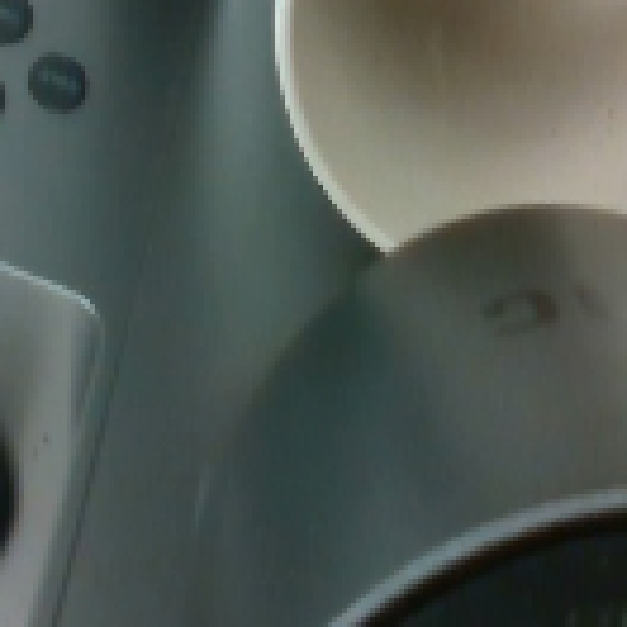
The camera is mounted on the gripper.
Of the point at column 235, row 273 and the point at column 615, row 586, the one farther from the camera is the point at column 235, row 273.
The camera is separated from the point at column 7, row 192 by 27.6cm.
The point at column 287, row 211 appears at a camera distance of 29.0cm.
